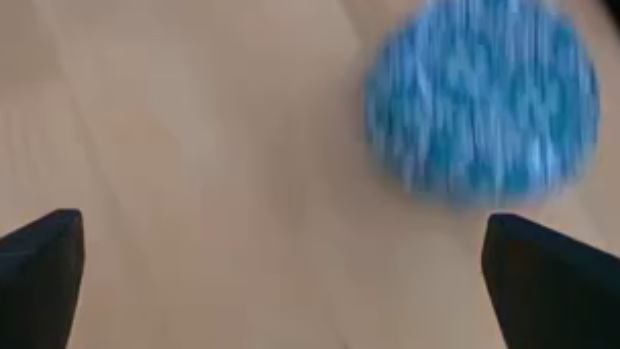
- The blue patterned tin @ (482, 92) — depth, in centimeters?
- From where the picture was taken, the blue patterned tin @ (482, 92) is about 18.0 centimeters away.
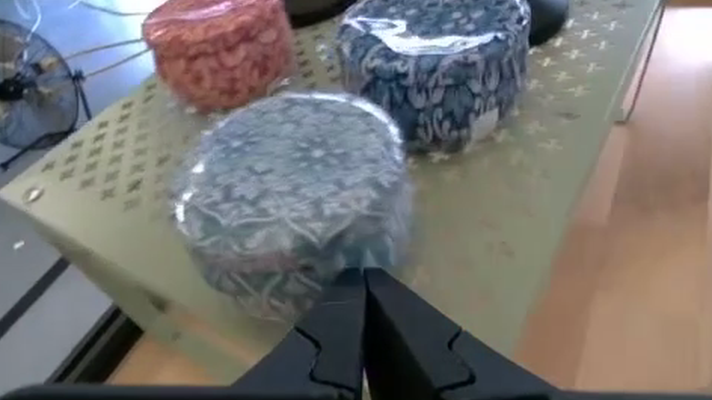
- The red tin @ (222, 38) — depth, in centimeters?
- From where the picture was taken, the red tin @ (222, 38) is about 18.6 centimeters away.
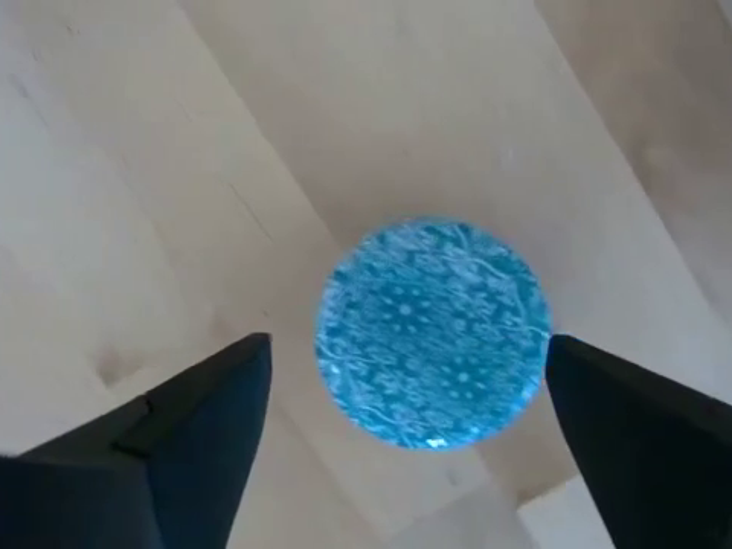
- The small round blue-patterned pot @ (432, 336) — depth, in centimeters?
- From where the picture was taken, the small round blue-patterned pot @ (432, 336) is about 12.4 centimeters away.
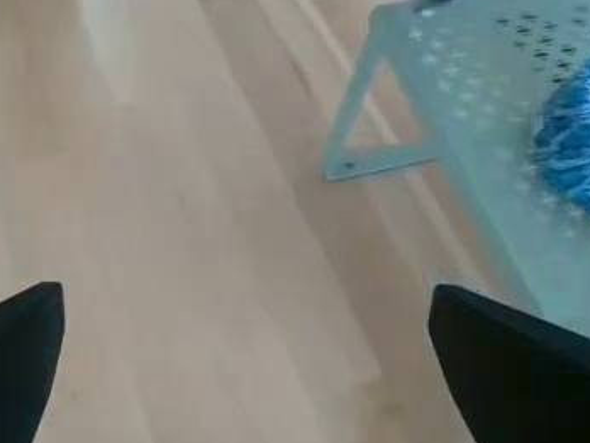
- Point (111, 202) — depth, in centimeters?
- From where the picture was taken, point (111, 202) is about 34.8 centimeters away.
